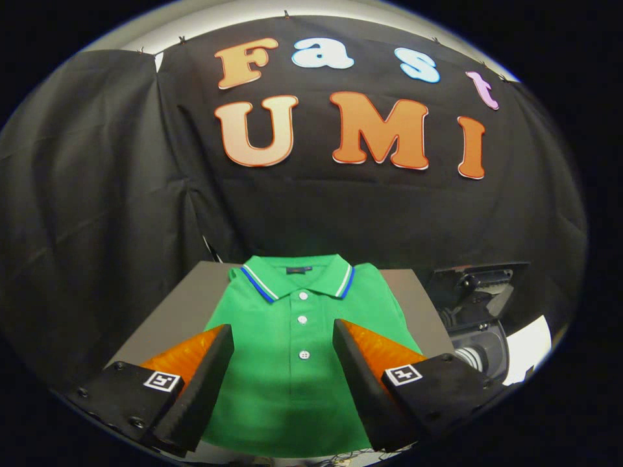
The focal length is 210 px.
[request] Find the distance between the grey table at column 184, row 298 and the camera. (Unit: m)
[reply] 0.251 meters
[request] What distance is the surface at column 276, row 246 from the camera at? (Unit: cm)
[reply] 99.5 centimeters
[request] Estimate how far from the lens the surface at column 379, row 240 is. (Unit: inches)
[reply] 35.2 inches
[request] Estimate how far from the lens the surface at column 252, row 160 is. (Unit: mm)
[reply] 803 millimeters
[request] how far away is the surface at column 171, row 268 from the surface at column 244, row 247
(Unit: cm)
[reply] 39.0 centimeters
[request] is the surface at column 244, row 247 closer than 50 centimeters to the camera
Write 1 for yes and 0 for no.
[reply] 0
